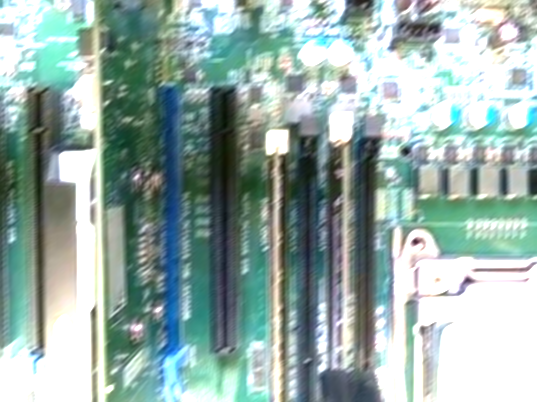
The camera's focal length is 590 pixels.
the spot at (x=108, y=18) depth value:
14.1 cm
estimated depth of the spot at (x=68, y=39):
20.8 cm
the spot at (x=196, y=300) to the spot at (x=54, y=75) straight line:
9.3 cm
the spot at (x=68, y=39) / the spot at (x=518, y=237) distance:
17.2 cm
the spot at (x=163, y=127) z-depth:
20.3 cm
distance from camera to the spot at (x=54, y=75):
20.8 cm
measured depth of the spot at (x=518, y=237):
20.4 cm
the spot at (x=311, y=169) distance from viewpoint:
20.1 cm
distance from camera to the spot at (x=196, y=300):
20.8 cm
